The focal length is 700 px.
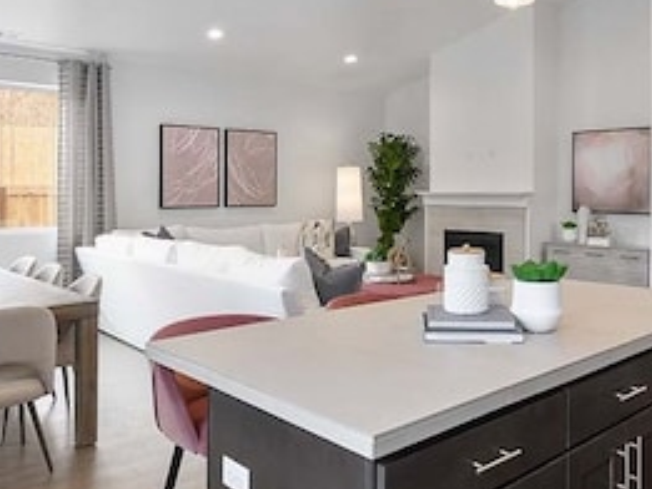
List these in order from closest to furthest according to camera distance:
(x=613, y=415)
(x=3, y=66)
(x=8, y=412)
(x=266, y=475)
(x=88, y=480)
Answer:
(x=266, y=475) → (x=613, y=415) → (x=88, y=480) → (x=8, y=412) → (x=3, y=66)

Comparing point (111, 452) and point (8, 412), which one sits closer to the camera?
point (111, 452)

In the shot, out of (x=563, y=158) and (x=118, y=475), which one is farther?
(x=563, y=158)

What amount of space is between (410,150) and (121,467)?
6.29 m

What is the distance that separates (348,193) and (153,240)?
3.61m

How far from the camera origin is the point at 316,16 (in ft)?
21.2

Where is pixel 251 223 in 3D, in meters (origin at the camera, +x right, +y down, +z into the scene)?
(-0.83, -0.28, 8.17)

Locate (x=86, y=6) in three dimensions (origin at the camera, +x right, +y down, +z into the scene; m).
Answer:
(-1.90, -1.92, 5.61)

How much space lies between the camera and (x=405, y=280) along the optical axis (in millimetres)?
6333

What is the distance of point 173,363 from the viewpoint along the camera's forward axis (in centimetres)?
178

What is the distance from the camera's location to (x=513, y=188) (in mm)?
7222

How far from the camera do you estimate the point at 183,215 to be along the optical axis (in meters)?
7.63

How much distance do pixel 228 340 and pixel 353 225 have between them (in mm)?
7132

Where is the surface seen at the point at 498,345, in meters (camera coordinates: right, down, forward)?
(0.46, 0.26, 1.88)

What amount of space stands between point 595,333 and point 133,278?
4185 millimetres

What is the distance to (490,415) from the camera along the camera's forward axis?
1.50 metres

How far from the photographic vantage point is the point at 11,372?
3.25 metres

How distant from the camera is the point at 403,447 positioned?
1.31 meters

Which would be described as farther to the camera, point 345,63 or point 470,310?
point 345,63

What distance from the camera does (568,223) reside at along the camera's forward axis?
7.12 m

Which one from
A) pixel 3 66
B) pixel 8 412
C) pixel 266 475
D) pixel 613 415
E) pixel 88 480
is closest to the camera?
pixel 266 475

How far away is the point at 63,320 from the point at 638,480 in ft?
8.73

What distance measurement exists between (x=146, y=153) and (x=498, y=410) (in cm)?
634
